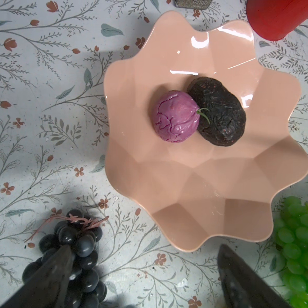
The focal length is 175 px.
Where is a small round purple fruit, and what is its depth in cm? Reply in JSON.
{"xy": [176, 115], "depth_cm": 19.4}
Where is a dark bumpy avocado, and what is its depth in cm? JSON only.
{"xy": [217, 110], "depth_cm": 20.6}
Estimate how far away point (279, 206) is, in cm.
27.5
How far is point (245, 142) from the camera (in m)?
0.249
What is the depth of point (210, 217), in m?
0.211
